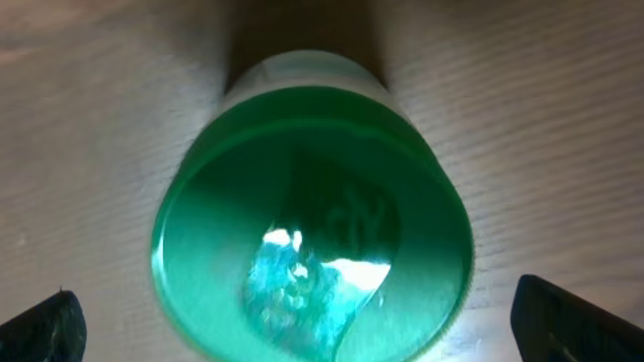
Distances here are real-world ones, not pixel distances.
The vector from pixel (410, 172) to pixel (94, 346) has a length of 19.3 cm.
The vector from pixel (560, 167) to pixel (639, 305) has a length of 8.2 cm.
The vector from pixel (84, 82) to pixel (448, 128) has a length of 13.6 cm.
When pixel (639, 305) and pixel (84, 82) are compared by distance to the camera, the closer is pixel (84, 82).
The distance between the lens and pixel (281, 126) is 7.8 cm.
